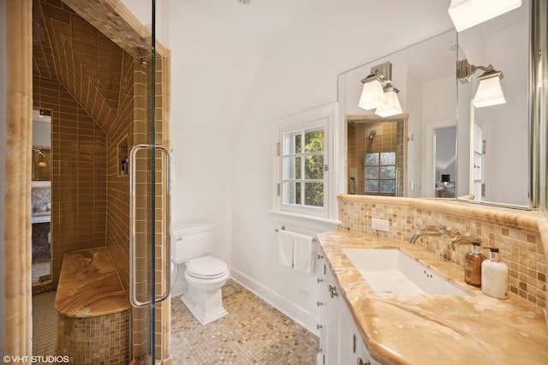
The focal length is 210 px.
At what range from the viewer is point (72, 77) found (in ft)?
3.42

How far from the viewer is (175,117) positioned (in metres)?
2.29

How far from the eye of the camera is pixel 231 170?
294 centimetres

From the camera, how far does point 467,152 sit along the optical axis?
1.08 meters

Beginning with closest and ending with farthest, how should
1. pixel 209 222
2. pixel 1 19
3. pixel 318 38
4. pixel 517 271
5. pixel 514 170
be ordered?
pixel 1 19, pixel 517 271, pixel 514 170, pixel 318 38, pixel 209 222

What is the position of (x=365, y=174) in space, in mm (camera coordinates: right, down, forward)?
(691, -62, 1608)

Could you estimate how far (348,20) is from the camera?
5.44ft

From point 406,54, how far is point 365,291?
148cm

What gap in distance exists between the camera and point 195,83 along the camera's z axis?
2.19m

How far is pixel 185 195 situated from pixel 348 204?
1884 mm

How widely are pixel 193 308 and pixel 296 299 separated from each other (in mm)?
1072

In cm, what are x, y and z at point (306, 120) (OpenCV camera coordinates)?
(31, -57, 196)

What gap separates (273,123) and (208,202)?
1309 millimetres

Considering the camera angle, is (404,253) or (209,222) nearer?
(404,253)

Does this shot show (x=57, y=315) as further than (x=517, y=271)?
Yes

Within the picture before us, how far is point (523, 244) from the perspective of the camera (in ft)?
2.32

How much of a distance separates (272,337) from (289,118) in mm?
1980

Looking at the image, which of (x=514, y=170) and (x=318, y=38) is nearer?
(x=514, y=170)

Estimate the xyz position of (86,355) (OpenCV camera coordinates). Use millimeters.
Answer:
(-1002, 924, 1136)

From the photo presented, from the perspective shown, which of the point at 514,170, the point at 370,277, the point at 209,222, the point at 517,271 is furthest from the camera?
the point at 209,222

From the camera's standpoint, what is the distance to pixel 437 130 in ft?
4.09

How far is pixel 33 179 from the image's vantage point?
71cm

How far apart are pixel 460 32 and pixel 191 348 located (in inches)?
108
